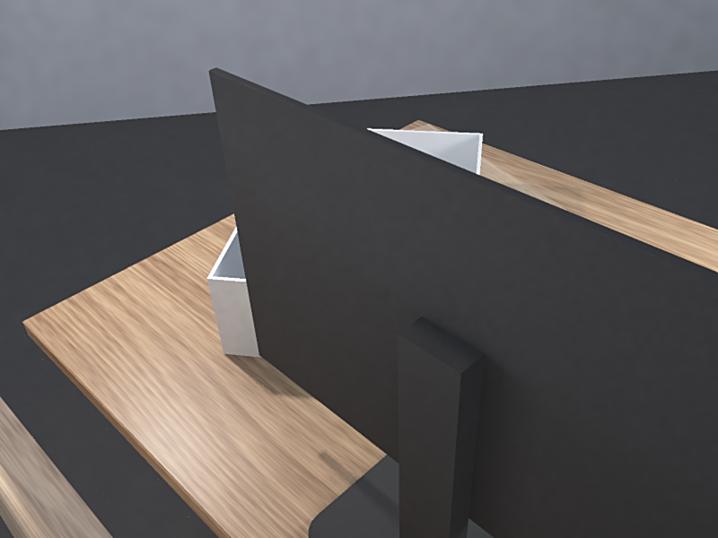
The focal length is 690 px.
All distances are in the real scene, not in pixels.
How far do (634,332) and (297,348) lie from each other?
0.366 meters

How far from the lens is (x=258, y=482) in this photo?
2.333 feet

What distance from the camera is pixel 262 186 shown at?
56.7cm

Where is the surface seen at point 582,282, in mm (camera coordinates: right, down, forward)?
(120, 7, 369)

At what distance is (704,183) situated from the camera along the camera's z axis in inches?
102.51

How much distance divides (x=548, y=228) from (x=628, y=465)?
155 millimetres

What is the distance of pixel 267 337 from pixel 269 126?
25.3 cm

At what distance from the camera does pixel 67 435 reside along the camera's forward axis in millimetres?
1756

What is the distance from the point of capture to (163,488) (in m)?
1.618

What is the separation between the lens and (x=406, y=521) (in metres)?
0.599

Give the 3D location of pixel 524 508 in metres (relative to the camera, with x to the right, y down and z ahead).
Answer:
(0.122, 0.177, 0.506)

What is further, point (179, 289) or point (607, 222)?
point (607, 222)

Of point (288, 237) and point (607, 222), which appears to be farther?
point (607, 222)

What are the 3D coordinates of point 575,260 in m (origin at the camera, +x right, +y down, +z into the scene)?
(0.115, -0.005, 0.365)

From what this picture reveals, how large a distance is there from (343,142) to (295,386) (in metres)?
0.424

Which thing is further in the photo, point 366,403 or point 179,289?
point 179,289

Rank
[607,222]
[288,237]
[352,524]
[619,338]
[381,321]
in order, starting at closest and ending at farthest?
[619,338], [381,321], [288,237], [352,524], [607,222]

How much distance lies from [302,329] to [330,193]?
0.176 meters

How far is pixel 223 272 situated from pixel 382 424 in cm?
31.7

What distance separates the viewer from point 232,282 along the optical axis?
78.7 centimetres

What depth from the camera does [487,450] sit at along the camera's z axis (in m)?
0.506

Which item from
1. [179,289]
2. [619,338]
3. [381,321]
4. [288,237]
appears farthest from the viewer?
[179,289]

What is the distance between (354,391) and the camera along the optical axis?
2.021ft
